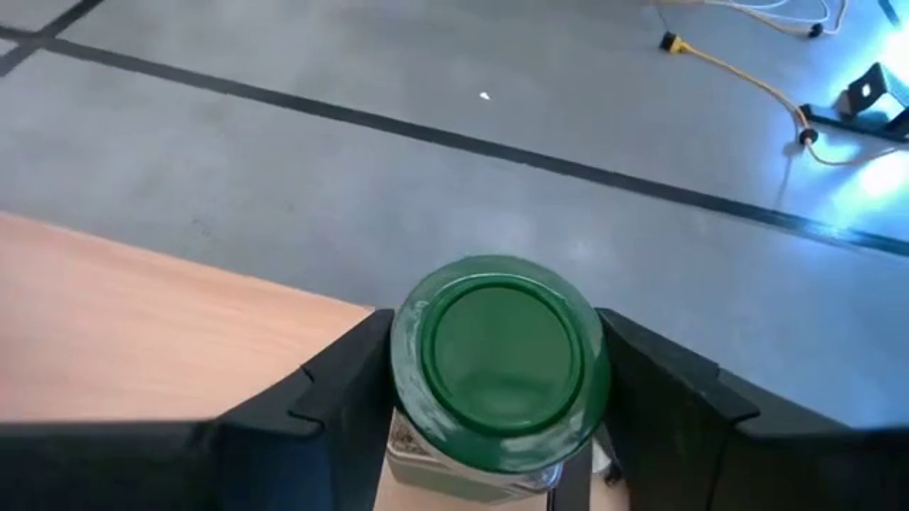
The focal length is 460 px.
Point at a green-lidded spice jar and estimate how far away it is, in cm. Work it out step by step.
Pixel: (500, 359)
Endpoints: (393, 376), (609, 379)
Size in pixels = √((609 - 393)² + (379 - 376)²) = 216 px
Real size ≈ 4.1 cm
Depth = focal length · real size / size in pixels = 460 · 4.1 / 216 = 8.7 cm
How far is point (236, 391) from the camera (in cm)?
19.3
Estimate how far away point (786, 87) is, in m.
2.02
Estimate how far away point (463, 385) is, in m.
0.08
